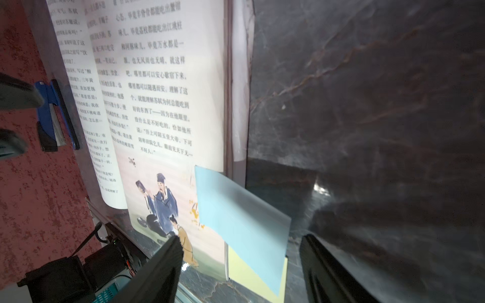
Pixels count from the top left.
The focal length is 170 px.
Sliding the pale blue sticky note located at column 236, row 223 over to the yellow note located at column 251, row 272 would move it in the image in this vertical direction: down.
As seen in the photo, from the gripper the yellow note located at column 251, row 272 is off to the right.
